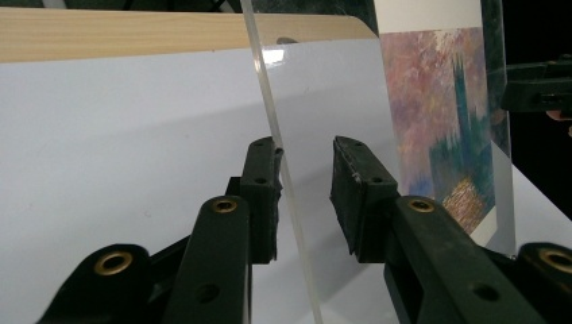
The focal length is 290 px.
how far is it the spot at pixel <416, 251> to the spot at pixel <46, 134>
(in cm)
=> About 26.9 cm
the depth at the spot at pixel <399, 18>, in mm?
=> About 167 mm
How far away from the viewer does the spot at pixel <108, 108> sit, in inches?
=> About 10.0 in
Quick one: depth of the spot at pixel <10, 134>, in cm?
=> About 21.3 cm
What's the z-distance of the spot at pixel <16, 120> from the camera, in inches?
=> About 8.7 in
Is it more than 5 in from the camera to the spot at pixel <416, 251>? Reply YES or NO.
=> NO
